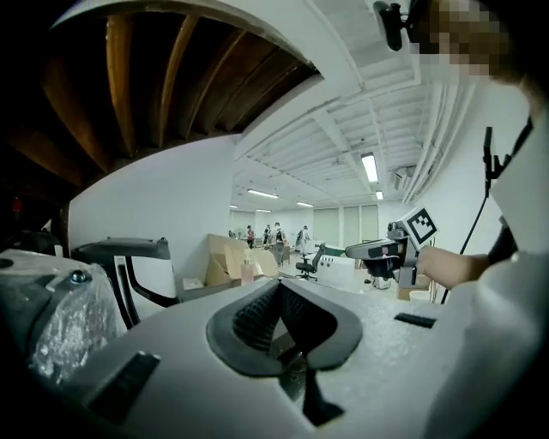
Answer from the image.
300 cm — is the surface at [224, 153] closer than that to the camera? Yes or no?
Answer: yes
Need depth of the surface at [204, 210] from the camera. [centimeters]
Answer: approx. 135.5 cm
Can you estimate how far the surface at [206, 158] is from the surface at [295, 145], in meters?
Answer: approx. 1.421 m
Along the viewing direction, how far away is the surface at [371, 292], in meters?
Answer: approx. 2.382 m
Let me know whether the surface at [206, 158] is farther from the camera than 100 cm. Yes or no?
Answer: yes
